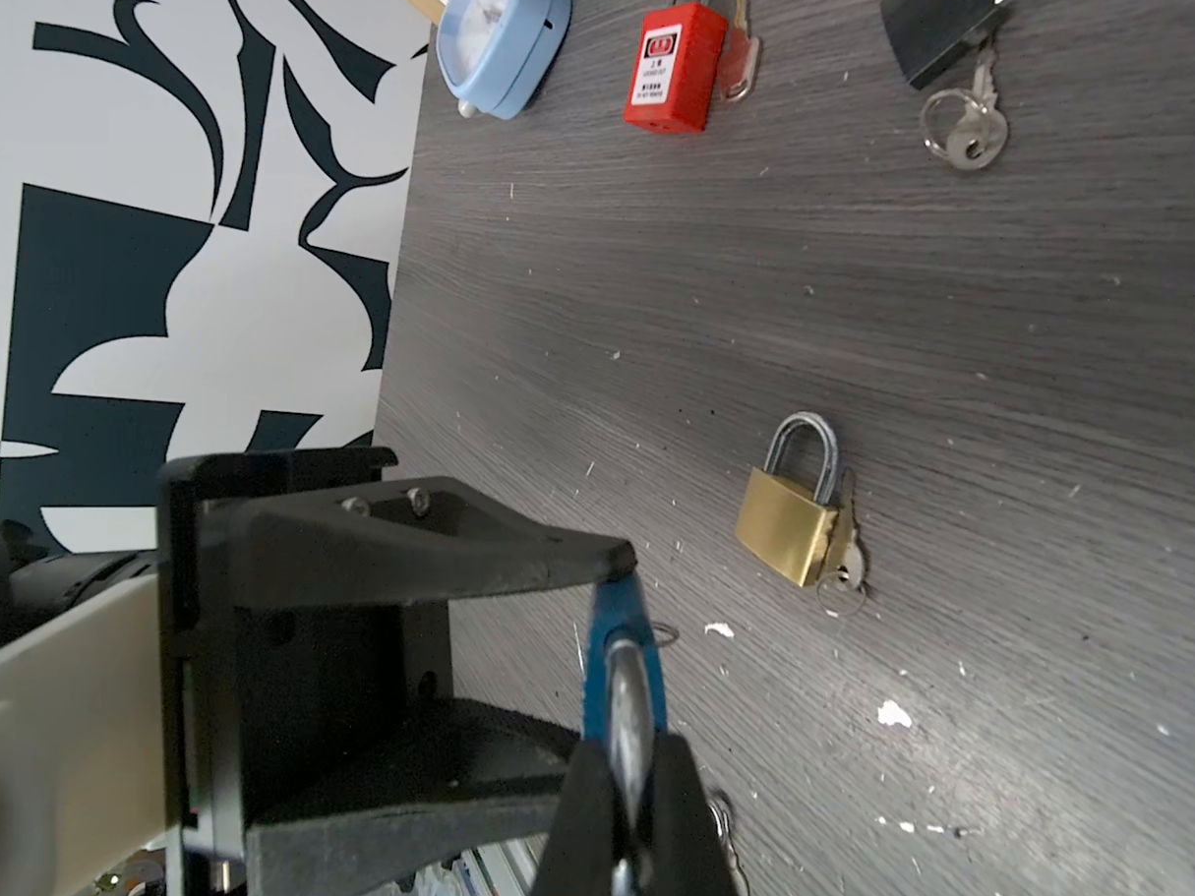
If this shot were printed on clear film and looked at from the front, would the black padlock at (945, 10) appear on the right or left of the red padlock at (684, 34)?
Right
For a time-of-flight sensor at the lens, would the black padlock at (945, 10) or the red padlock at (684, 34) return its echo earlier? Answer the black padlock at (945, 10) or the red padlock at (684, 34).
The black padlock
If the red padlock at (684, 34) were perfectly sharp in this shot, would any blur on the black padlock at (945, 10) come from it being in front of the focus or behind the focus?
In front of the focus
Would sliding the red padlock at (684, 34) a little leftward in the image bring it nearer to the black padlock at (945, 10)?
No
